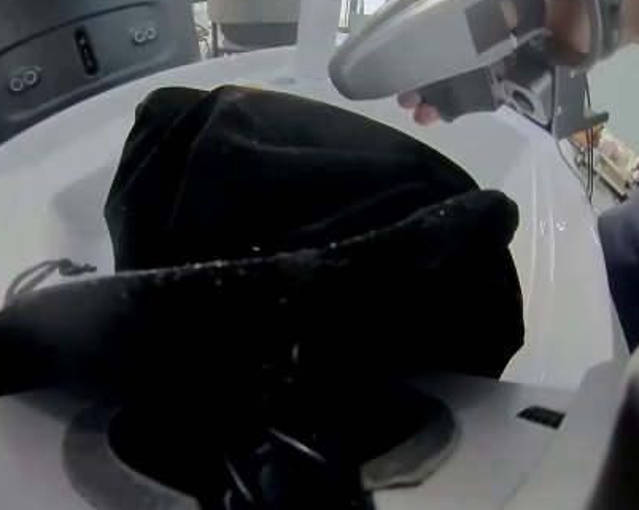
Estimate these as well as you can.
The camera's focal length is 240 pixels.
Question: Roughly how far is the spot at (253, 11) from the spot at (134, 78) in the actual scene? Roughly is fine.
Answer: I'd say 58 cm.

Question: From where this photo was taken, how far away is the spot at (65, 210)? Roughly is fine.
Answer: Somewhere near 12 cm.

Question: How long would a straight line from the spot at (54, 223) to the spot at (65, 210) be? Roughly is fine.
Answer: Straight line: 2 cm.

